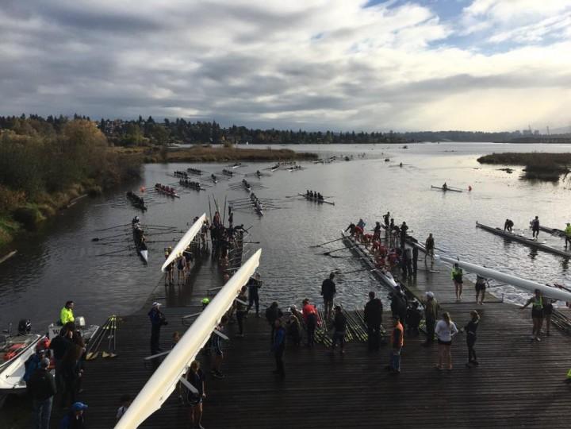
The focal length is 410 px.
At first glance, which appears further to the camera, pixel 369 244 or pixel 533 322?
pixel 369 244

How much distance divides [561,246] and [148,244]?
106 ft

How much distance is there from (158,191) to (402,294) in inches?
2267

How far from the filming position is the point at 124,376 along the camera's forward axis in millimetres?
12445

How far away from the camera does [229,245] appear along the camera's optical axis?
27.7 meters

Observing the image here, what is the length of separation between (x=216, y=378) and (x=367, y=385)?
433 cm

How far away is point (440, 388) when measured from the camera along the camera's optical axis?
446 inches

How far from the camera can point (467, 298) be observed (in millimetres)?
19109

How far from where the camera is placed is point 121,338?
1504cm

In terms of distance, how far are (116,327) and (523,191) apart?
214 feet

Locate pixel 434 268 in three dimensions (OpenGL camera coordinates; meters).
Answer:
(8.86, -3.22, -24.56)

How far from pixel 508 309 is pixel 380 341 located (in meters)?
6.84

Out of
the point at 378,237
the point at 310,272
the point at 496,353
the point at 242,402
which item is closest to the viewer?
the point at 242,402

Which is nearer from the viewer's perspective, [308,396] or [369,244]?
[308,396]

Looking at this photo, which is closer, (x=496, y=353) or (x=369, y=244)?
(x=496, y=353)

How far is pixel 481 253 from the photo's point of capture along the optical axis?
98.2 ft

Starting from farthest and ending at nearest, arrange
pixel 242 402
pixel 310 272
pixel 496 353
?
pixel 310 272 → pixel 496 353 → pixel 242 402

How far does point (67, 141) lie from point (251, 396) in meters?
67.3

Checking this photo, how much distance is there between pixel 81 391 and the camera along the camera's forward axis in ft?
37.9

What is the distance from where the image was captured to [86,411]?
10.8 meters

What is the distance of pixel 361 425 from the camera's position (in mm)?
10055

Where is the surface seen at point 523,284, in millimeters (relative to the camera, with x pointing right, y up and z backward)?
(10985, -3199, -19109)

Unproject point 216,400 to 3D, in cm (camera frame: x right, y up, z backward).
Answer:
(-185, -496, -1105)
